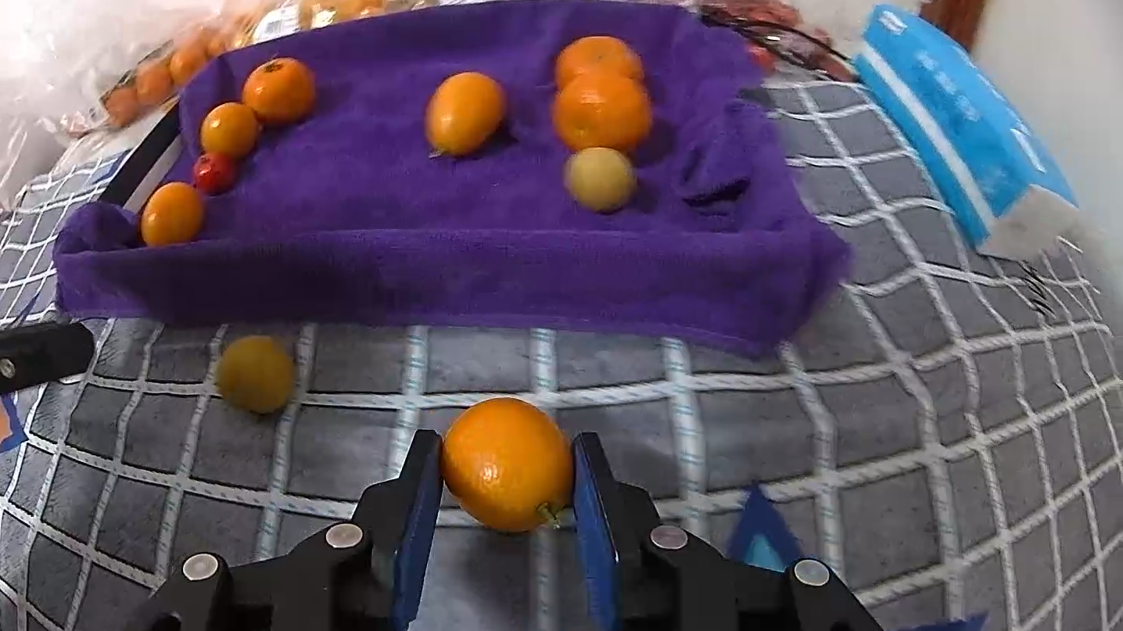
Taking min over x of the image's centre point and the purple towel seen at (730, 248), which would be picked, the object or the centre?
Answer: The centre
If the pale yellow fruit seen at (599, 177) is ranked as more distant from the camera than the orange seen at (504, 453), is that ranking wrong or correct?
Answer: Correct
If a depth cutoff kept only the closer of the pale yellow fruit seen at (599, 177) and the orange seen at (504, 453), would the pale yellow fruit seen at (599, 177) be kept?
Answer: No
